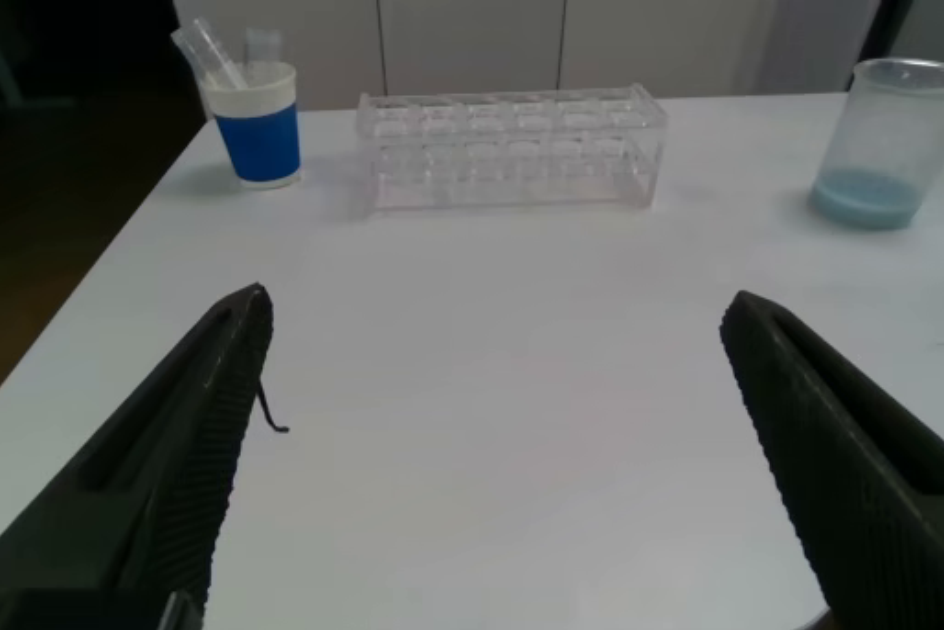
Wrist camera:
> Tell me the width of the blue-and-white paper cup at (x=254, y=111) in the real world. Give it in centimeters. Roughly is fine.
Around 7 cm across.
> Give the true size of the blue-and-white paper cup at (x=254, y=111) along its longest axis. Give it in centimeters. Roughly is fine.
Probably 10 cm.
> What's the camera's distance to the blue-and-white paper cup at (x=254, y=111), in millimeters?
Somewhere near 481 mm.
